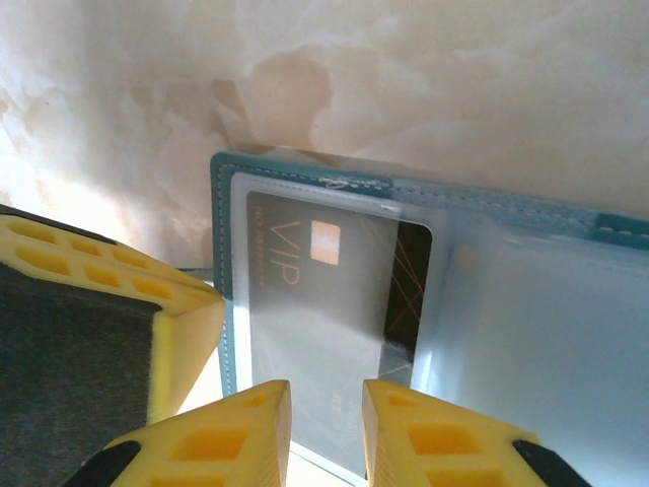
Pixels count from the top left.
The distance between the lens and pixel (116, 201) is 16 cm.
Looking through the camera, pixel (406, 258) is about 10 cm away.
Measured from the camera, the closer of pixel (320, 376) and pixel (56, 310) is pixel (56, 310).
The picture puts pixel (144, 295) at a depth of 9 cm.
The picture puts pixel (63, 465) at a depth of 8 cm.
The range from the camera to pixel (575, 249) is 8 cm.
